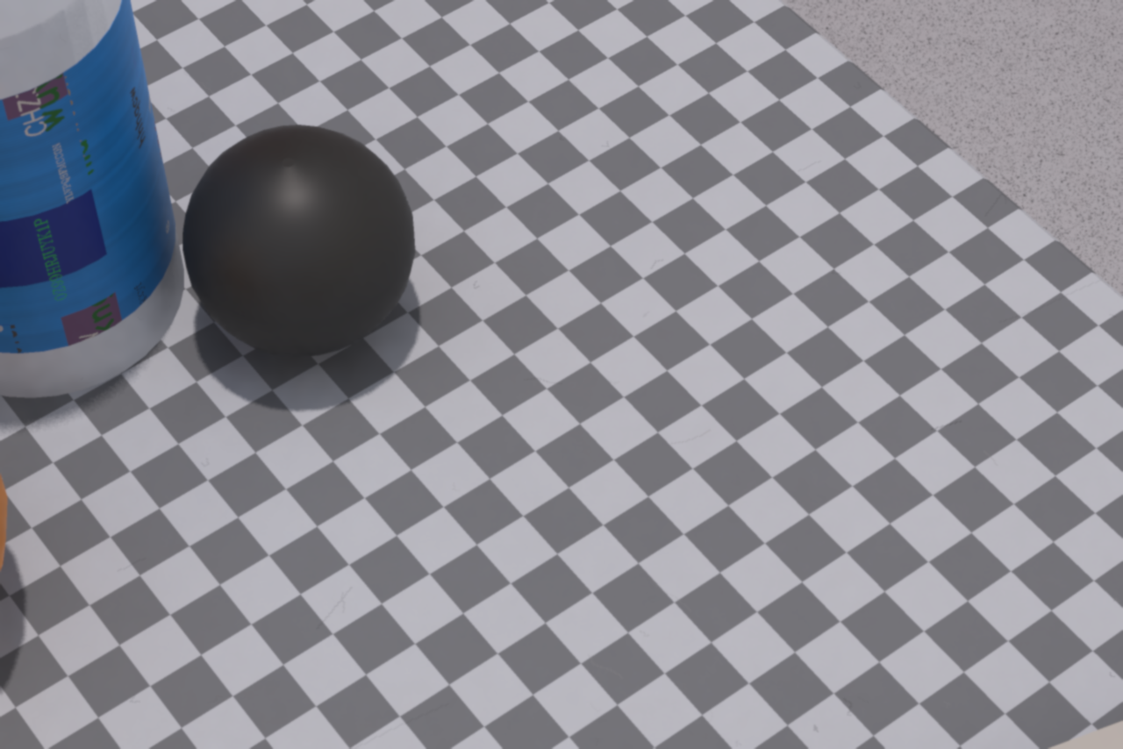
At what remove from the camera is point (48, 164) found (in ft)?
1.54

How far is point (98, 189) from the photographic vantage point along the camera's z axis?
48.3cm

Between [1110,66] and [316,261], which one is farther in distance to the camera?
[1110,66]

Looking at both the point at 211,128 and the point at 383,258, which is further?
the point at 211,128

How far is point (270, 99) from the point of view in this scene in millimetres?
571

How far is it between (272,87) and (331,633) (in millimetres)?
148

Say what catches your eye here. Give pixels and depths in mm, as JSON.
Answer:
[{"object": "ball", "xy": [298, 240], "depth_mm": 490}]

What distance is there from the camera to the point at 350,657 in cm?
48.1

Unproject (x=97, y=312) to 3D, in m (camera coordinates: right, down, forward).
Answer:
(-0.094, -0.012, 0.506)

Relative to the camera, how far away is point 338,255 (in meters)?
0.49

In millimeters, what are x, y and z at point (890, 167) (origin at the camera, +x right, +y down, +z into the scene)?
(73, -46, 557)

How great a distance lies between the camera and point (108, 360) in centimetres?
51.9

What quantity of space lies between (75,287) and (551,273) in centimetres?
10.3

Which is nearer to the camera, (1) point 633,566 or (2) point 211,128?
(1) point 633,566

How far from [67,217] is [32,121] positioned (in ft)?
0.09

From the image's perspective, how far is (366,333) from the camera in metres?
0.51

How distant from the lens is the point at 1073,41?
5.529 feet

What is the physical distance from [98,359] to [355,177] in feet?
0.22
